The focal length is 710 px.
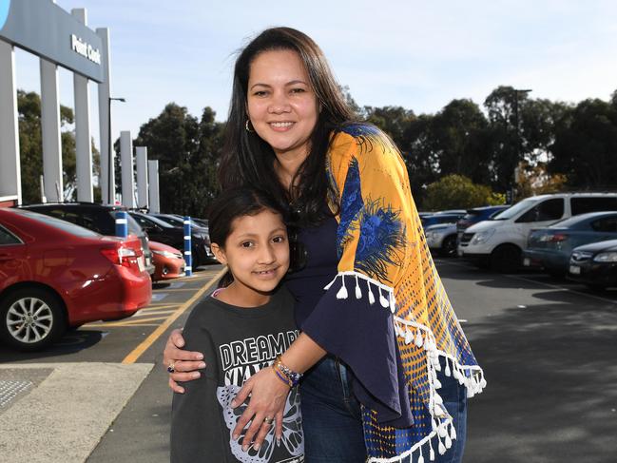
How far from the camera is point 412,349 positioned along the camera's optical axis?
69.1 inches

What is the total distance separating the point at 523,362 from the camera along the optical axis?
261 inches

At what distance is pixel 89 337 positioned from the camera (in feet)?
26.5

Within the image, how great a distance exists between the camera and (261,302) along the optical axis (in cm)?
207

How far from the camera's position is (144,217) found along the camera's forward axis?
18391 mm

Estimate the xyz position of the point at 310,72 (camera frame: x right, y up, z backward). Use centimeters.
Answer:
(1, 43, -193)

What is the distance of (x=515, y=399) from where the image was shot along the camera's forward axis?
5.39 m

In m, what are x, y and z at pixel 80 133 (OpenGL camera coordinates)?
(-8.52, 3.66, -26.55)

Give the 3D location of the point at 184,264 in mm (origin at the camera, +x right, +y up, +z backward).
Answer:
(-2631, -708, -15125)

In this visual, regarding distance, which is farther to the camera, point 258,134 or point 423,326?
point 258,134

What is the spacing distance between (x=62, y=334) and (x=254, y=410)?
6042 millimetres

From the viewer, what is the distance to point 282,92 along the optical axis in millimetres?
1958

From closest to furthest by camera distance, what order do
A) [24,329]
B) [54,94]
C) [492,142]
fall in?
[24,329], [54,94], [492,142]

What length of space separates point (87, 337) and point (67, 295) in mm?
1059

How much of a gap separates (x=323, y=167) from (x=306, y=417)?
0.74 m

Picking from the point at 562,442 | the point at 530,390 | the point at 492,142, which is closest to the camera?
the point at 562,442

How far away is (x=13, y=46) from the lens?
59.9 feet

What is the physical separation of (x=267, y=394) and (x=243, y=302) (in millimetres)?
372

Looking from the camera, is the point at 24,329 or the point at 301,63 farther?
the point at 24,329

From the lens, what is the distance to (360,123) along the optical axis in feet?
6.29

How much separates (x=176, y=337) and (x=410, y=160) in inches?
2571

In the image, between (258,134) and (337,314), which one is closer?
(337,314)

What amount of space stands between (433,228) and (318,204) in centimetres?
2086
